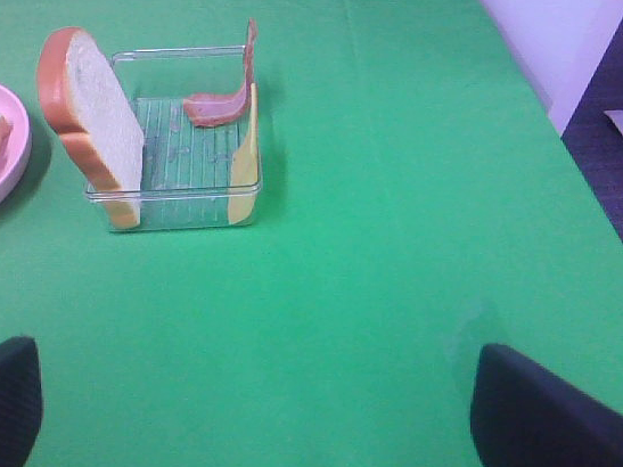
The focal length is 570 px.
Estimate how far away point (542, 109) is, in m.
0.544
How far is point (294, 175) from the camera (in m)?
0.495
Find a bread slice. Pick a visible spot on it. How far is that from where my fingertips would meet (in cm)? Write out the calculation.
Where the fingertips would meet: pixel (262, 382), depth ≈ 12.0 cm
Bread slice: pixel (82, 99), depth ≈ 39.0 cm
Forward = object depth − fingertip depth = 39.0 − 12.0 = 27.0 cm
Right of the fingertips ≈ -12.2 cm
Down from the fingertips ≈ -12.3 cm
Distance = √(forward² + right² + down²) = √(27.0² + (-12.2)² + (-12.3)²) = 32.1 cm
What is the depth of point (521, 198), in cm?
47.1
